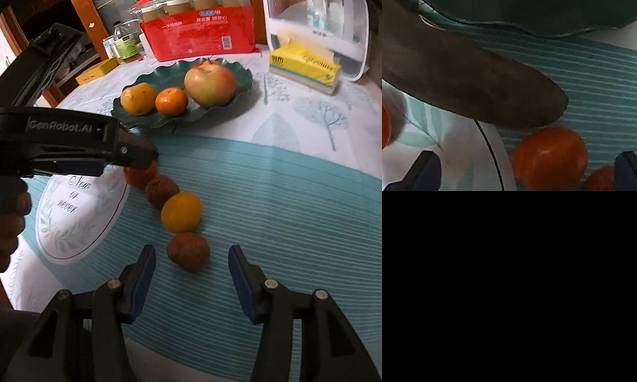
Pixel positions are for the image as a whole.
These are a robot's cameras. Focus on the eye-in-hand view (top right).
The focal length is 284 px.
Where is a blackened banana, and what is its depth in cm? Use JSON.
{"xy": [434, 56], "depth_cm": 11.5}
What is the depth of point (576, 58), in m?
0.165
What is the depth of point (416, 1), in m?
0.129
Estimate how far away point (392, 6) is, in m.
0.114
